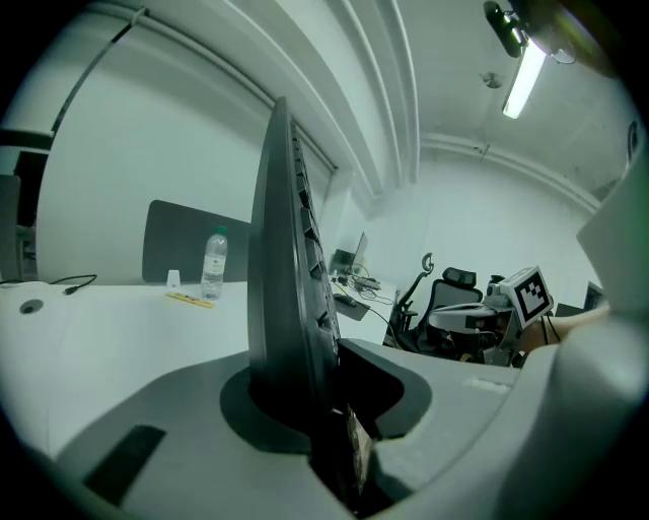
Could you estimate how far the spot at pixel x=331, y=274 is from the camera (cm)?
140.9 cm.
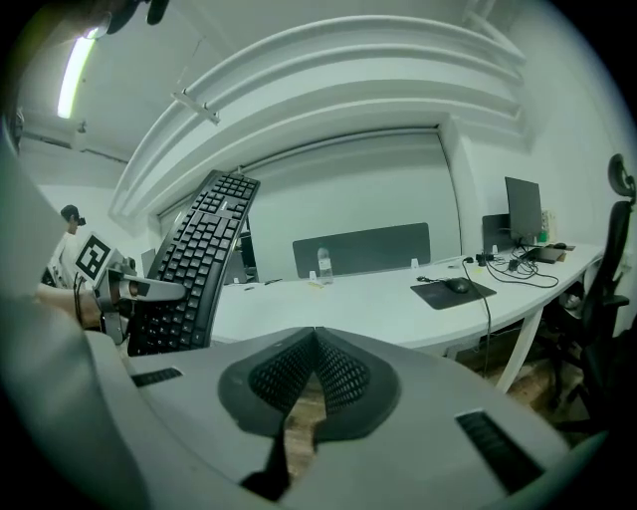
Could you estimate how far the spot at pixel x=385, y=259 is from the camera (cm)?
80.8 cm.
